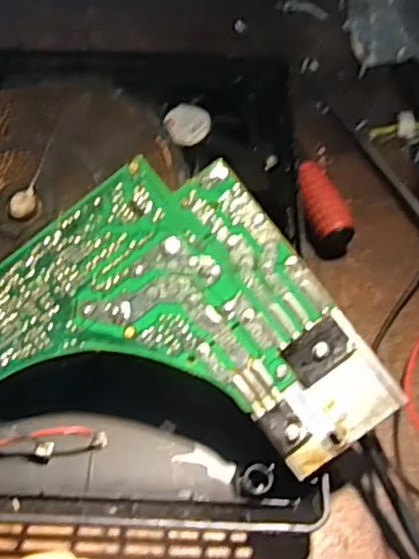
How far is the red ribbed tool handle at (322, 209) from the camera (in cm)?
40.3
